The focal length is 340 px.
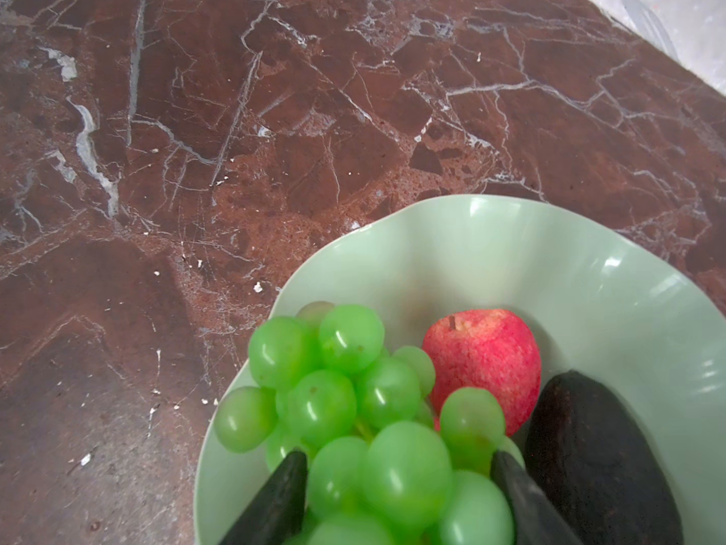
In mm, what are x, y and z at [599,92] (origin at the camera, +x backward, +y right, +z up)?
(-284, 208, 148)

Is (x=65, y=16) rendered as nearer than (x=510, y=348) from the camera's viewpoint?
No

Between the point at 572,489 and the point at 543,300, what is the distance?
0.077m

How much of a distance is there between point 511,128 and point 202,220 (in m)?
0.243

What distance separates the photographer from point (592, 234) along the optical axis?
15.8cm

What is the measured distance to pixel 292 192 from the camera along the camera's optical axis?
0.829 ft

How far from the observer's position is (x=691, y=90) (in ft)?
0.922

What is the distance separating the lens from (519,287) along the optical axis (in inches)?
6.68

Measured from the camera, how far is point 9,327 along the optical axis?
22.1cm

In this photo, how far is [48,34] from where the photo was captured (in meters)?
0.333

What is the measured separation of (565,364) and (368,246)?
115mm

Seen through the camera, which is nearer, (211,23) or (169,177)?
(169,177)

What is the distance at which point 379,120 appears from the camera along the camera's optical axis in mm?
279

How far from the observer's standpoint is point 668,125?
0.872 ft

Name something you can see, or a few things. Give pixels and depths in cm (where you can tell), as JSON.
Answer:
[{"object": "grapes", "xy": [367, 417]}, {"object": "avocado", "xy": [602, 470], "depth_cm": 12.8}]

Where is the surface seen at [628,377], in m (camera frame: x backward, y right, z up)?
(-0.150, 0.123, -0.046)

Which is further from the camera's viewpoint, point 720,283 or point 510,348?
point 720,283

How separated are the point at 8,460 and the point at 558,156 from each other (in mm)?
379
